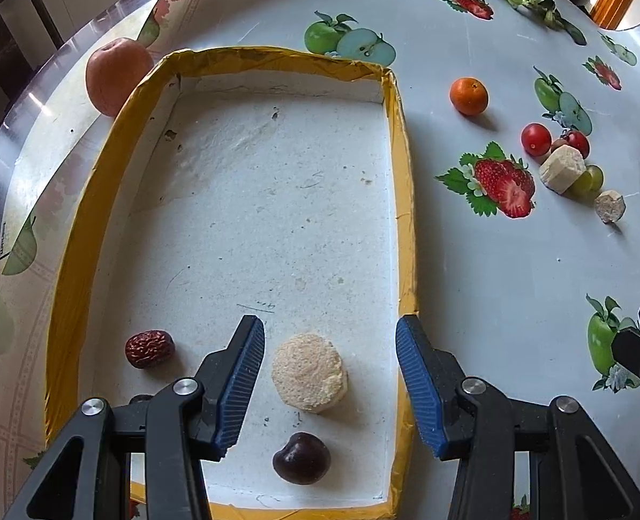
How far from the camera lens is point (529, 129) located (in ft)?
0.756

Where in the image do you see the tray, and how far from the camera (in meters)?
(401,186), 0.189 meters

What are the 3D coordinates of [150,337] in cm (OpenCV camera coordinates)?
(-9.4, 4.4, 16.2)

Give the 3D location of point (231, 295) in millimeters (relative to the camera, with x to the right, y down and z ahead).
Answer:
(-53, 22, 191)

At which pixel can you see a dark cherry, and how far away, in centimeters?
(301,458), 13.8 centimeters

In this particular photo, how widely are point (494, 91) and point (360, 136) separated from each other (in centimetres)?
16.4

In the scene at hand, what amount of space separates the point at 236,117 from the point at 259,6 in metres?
0.170

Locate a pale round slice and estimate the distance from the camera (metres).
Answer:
[309,378], 0.148 metres

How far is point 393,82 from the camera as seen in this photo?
21.0 centimetres

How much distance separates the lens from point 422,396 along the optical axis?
0.085m

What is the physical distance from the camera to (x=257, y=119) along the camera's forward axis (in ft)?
0.781

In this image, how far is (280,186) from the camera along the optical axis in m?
0.219

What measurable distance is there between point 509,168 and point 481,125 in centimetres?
4.8

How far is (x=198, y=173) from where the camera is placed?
8.66 inches

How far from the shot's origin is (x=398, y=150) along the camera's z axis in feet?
0.659

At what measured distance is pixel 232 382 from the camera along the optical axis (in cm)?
8.4

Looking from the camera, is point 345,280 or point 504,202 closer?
point 345,280

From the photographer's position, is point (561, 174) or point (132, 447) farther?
point (561, 174)

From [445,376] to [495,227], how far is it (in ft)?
0.567

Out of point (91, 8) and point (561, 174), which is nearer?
point (561, 174)
